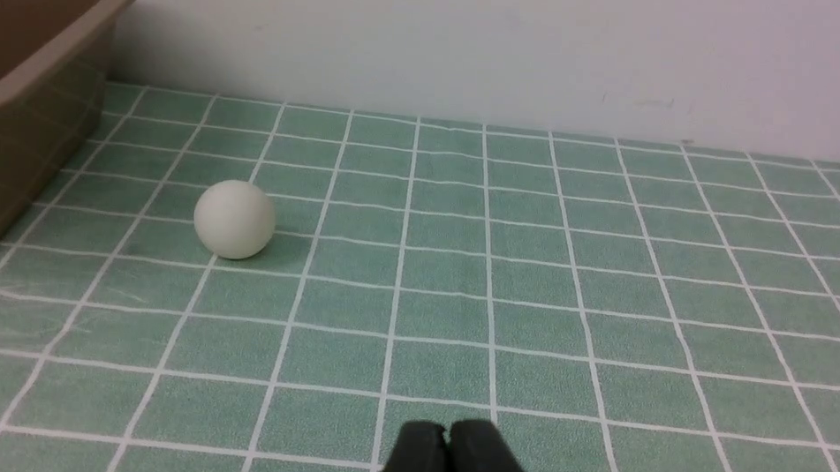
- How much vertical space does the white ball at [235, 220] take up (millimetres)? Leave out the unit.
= 40
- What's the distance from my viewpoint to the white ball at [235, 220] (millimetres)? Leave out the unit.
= 398
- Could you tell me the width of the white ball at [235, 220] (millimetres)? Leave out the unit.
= 40
